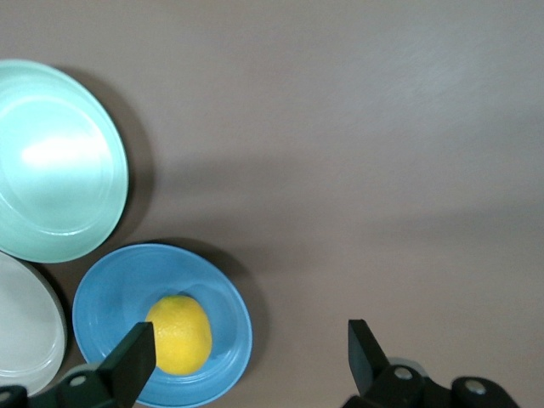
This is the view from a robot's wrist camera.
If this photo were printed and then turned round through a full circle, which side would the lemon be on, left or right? Left
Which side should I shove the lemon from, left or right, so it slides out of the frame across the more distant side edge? Left
